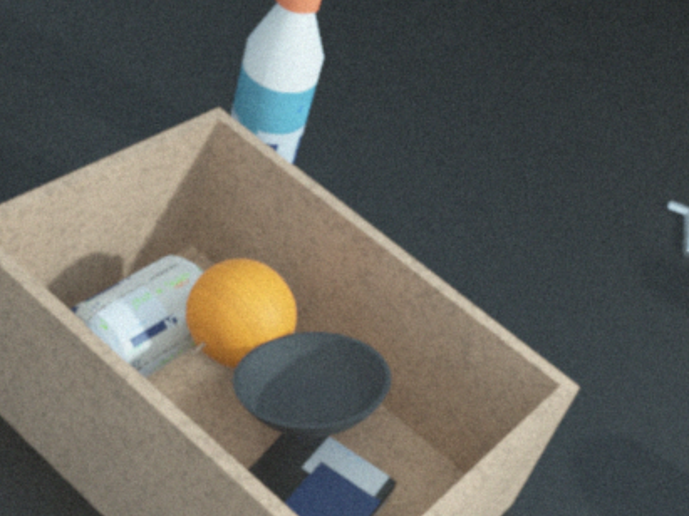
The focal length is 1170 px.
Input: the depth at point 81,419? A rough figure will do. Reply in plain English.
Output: Depth: 65 centimetres.
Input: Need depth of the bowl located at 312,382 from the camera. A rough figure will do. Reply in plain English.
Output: Looks like 70 centimetres.
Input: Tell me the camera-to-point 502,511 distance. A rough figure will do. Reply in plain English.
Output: Somewhere near 74 centimetres.
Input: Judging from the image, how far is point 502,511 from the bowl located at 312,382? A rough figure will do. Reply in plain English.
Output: Looks like 15 centimetres.
